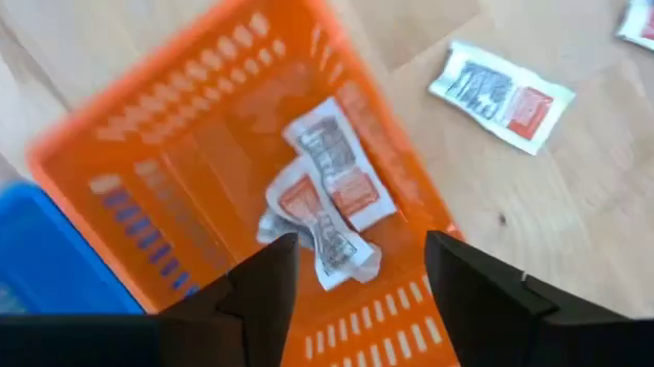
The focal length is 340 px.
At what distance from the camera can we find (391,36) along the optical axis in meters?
0.154

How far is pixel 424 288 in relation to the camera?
16.9 centimetres

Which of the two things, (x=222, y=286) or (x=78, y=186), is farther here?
(x=78, y=186)

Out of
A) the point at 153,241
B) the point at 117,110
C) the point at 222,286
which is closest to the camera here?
the point at 222,286

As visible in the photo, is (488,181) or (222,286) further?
(488,181)

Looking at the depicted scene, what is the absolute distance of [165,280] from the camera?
13.8cm

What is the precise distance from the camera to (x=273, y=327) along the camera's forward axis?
7.6 cm

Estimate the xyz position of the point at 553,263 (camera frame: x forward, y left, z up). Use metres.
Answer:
(0.176, -0.119, -0.042)

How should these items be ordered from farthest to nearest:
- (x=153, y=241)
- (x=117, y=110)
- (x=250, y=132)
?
(x=250, y=132), (x=153, y=241), (x=117, y=110)

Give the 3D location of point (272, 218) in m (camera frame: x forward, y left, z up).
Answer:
(0.164, 0.026, -0.017)

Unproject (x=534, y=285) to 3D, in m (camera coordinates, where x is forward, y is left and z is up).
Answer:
(0.068, -0.042, -0.021)

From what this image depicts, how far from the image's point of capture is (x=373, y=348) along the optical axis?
0.516ft

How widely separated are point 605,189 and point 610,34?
2.85 inches

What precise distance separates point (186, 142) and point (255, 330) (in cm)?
12.6

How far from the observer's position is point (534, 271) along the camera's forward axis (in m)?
0.178

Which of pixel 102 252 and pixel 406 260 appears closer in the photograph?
pixel 102 252

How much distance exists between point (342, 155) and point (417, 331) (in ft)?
0.282

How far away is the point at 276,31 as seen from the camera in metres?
0.128

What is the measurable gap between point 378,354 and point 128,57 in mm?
182

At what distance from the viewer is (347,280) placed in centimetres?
18.2

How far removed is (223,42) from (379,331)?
14.2 centimetres

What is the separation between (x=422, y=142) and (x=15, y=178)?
213 mm

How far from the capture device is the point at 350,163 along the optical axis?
15.5 cm
